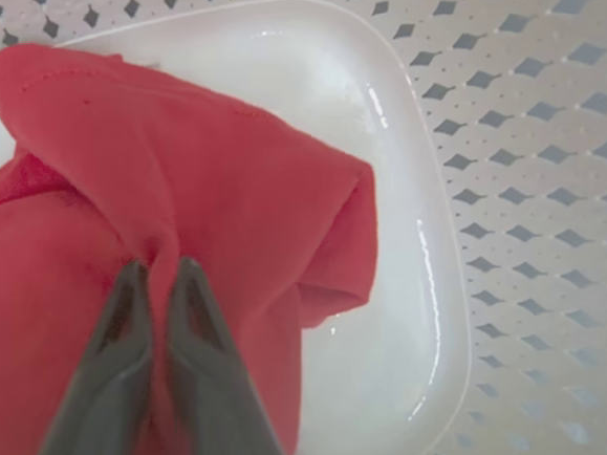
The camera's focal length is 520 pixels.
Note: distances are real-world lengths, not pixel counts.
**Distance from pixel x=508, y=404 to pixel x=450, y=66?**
I'd say 12.6cm.

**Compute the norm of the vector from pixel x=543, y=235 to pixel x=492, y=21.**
Close to 7.2cm.

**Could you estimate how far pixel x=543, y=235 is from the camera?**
Somewhere near 19.4cm.

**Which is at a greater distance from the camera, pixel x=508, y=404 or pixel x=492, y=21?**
Farther: pixel x=508, y=404

